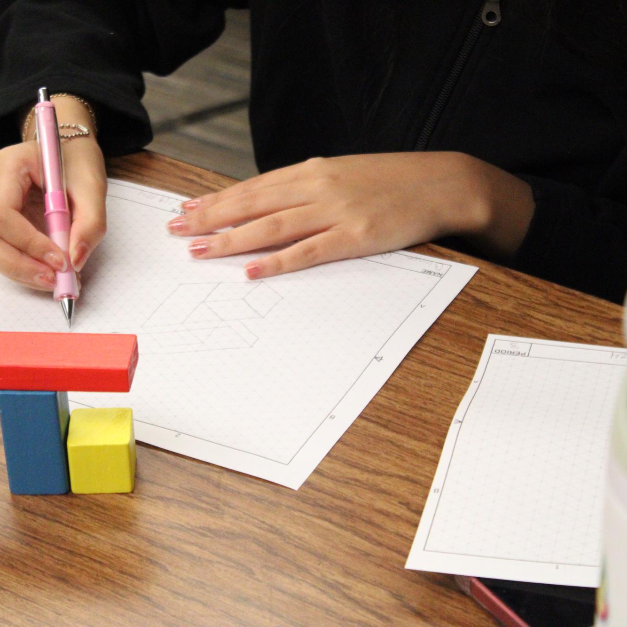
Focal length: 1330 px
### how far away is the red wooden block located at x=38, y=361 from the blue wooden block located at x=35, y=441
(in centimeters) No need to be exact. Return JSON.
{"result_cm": 4}

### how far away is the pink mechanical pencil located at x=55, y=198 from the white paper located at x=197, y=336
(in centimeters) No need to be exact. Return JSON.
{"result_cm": 12}

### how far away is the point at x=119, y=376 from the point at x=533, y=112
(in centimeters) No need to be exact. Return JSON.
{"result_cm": 44}

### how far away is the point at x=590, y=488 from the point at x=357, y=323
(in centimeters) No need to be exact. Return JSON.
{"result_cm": 16}

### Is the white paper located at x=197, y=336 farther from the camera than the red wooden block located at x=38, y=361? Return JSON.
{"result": true}

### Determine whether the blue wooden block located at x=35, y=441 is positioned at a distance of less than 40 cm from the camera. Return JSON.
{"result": false}

